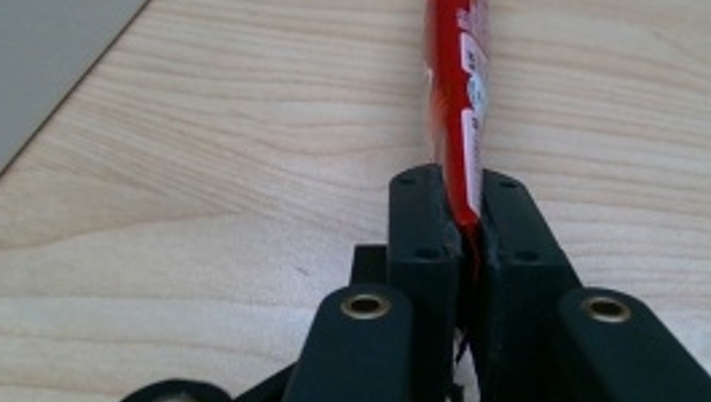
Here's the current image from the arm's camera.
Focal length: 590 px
Prompt: Of the two, the spot at pixel <688, 282> and the spot at pixel <291, 57>, which is closest to the camera?
Response: The spot at pixel <688, 282>

Prompt: Along the viewing direction, how far away is the spot at pixel <299, 309> (inches)? No need to be exact.
Response: 5 inches

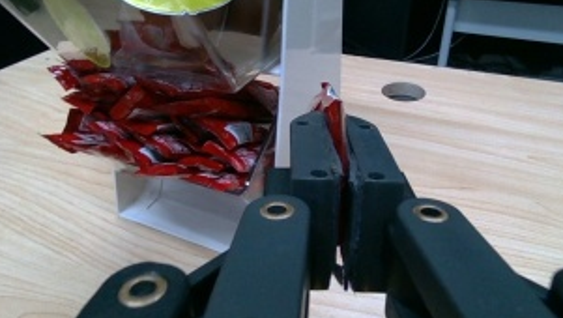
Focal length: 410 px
Prompt: Of the two, the spot at pixel <436, 32> and the sachets located at <169, 130>, which is closest to the camera?
Response: The sachets located at <169, 130>

Prompt: Along the viewing direction, how far away is the box located at <311, 14> (inches)? No need to be exact.
Response: 9 inches

